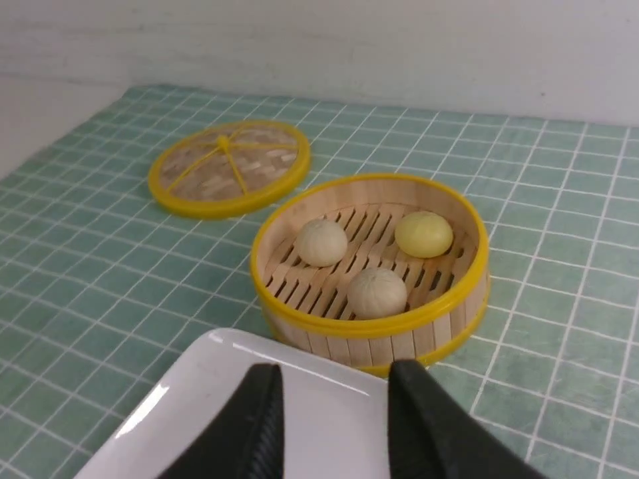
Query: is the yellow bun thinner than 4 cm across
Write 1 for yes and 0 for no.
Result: 0
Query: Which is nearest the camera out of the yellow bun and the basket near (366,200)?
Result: The yellow bun
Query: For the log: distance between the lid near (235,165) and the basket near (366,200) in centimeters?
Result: About 20.5 cm
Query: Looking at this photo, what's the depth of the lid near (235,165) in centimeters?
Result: About 77.3 cm
